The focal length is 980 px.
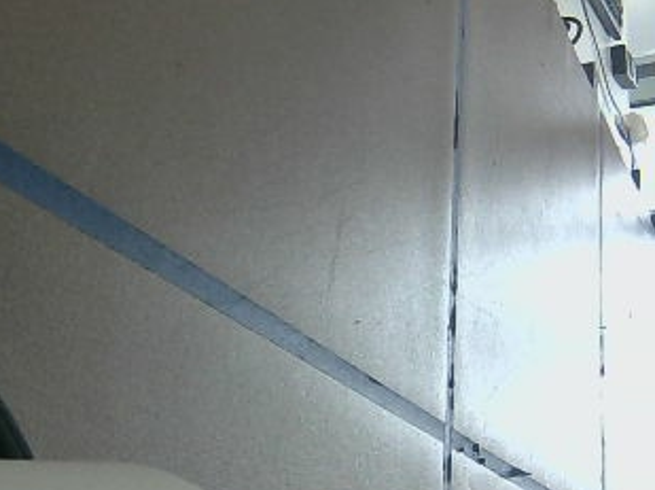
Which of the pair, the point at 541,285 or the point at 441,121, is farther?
the point at 541,285

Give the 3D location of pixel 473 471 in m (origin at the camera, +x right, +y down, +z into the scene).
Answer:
(0.079, 0.123, 0.541)

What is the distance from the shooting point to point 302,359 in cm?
37.2

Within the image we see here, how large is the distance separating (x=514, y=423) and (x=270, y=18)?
0.343m

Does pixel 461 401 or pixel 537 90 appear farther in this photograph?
pixel 537 90

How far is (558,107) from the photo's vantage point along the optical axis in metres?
0.799

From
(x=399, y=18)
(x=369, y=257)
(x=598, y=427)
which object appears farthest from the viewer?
(x=598, y=427)

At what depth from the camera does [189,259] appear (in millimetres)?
307

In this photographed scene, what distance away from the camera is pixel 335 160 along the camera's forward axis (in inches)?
16.34

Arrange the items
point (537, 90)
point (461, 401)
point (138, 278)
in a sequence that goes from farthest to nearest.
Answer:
point (537, 90) > point (461, 401) > point (138, 278)

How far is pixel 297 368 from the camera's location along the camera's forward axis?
367mm

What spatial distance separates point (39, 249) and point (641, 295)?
0.921 meters

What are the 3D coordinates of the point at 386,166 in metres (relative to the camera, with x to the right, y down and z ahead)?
(0.027, -0.036, 0.467)

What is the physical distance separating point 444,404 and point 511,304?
0.147 meters

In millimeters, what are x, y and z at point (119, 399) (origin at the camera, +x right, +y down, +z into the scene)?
(-58, 43, 268)

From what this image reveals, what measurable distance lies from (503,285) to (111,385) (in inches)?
15.65

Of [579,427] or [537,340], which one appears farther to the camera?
[579,427]

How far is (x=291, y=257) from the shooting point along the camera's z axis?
37.0cm

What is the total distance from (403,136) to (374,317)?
0.101 meters

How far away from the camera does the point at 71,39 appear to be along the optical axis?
264mm

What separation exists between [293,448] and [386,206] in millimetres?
144

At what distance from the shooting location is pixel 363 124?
0.444 metres

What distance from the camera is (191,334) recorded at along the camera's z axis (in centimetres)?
30.3
